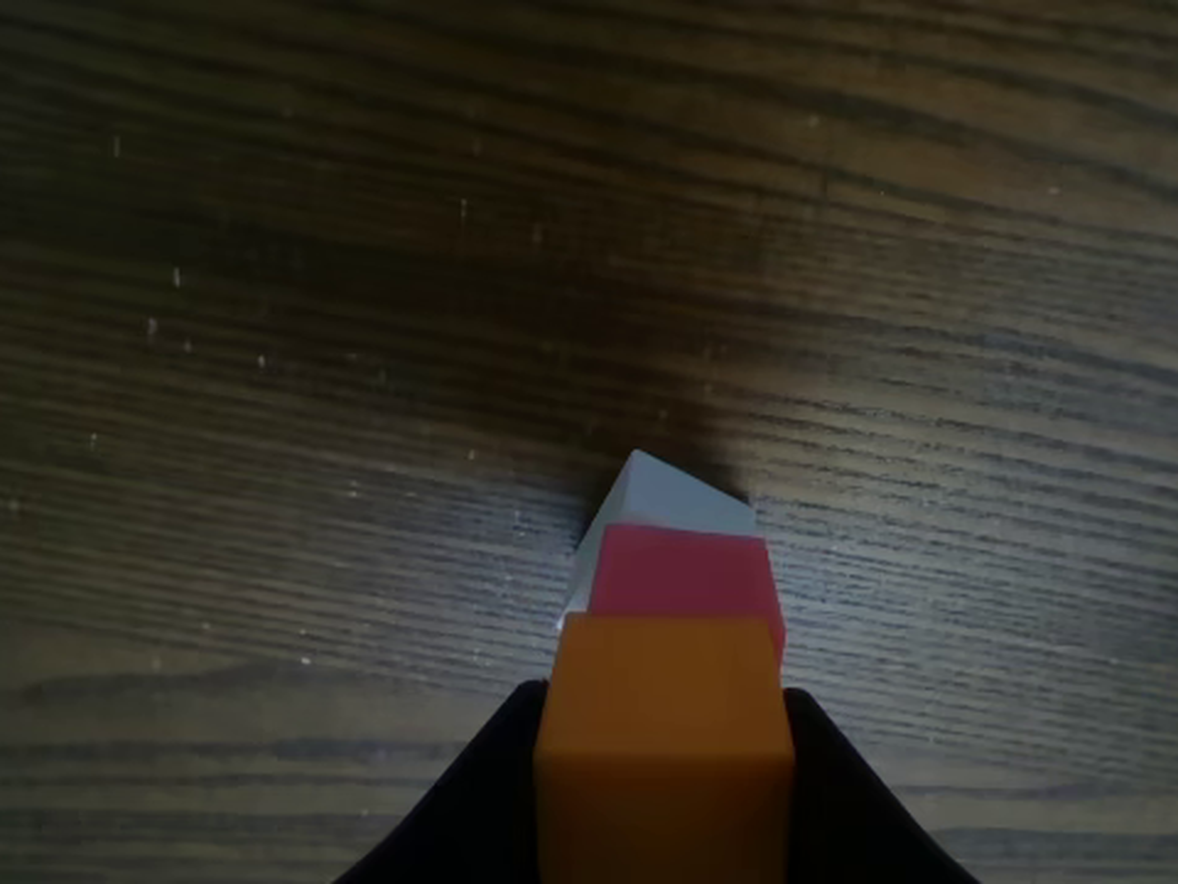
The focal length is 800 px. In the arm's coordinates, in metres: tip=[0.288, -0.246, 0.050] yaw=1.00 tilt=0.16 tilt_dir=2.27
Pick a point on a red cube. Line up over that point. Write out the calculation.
Red cube: at (678, 590)
Spot straight below the gripper: (654, 738)
Error right in the picture ~ 0.003 m
Error up in the picture ~ 0.009 m
Picture right, in the arm's axes = (cos(yaw), sin(yaw)) = (cos(1.00), sin(1.00)) = (0.540, 0.841)
Picture up, in the arm's axes = (-sin(yaw), cos(yaw)) = (-0.841, 0.540)
Move = error right * picture right + error up * picture up = 0.003 * (0.540, 0.841) + 0.009 * (-0.841, 0.540) = (-0.006, 0.007) m
Target = tip + move = (0.288, -0.246) + (-0.006, 0.007) = (0.282, -0.239) m
Distance to move = sqrt((-0.006)**2 + 0.007**2) = 0.009 m
Lined up already (within 0.02 m)? 0.009 < 0.02, so yes
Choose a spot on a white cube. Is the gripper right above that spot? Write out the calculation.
White cube: at (676, 499)
Spot straight below the gripper: (654, 738)
Error right in the picture ~ 0.002 m
Error up in the picture ~ 0.011 m
Picture right, in the arm's axes = (cos(yaw), sin(yaw)) = (cos(1.00), sin(1.00)) = (0.540, 0.841)
Picture up, in the arm's axes = (-sin(yaw), cos(yaw)) = (-0.841, 0.540)
Move = error right * picture right + error up * picture up = 0.002 * (0.540, 0.841) + 0.011 * (-0.841, 0.540) = (-0.008, 0.008) m
Target = tip + move = (0.288, -0.246) + (-0.008, 0.008) = (0.280, -0.238) m
Distance to move = sqrt((-0.008)**2 + 0.008**2) = 0.011 m
Lined up (within 0.02 m)? 0.011 < 0.02, so yes
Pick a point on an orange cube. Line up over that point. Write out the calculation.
Orange cube: at (663, 701)
Spot straight below the gripper: (654, 738)
Error right in the picture ~ 0.002 m
Error up in the picture ~ 0.011 m
Picture right, in the arm's axes = (cos(yaw), sin(yaw)) = (cos(1.00), sin(1.00)) = (0.540, 0.841)
Picture up, in the arm's axes = (-sin(yaw), cos(yaw)) = (-0.841, 0.540)
Move = error right * picture right + error up * picture up = 0.002 * (0.540, 0.841) + 0.011 * (-0.841, 0.540) = (-0.008, 0.008) m
Target = tip + move = (0.288, -0.246) + (-0.008, 0.008) = (0.280, -0.238) m
Distance to move = sqrt((-0.008)**2 + 0.008**2) = 0.011 m
Lined up already (within 0.02 m)? 0.011 < 0.02, so yes
